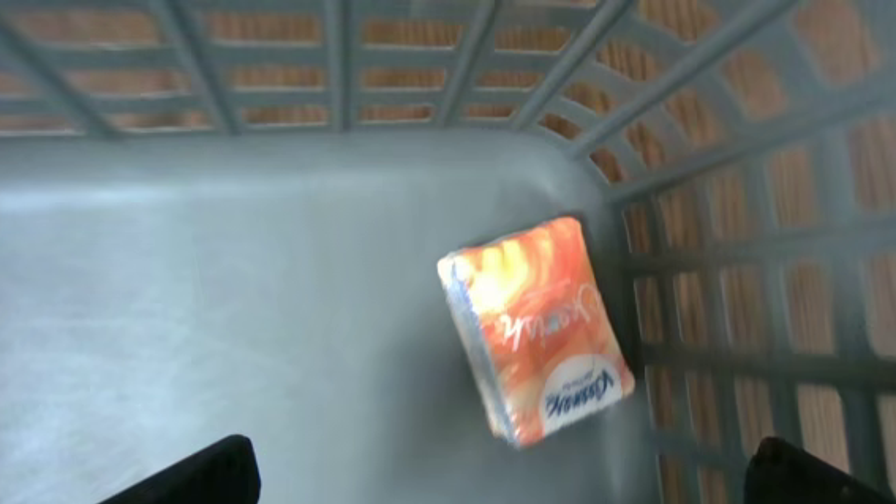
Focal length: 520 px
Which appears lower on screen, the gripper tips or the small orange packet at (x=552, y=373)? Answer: the gripper tips
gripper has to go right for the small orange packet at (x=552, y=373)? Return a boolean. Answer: true
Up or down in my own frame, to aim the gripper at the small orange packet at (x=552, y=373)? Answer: down
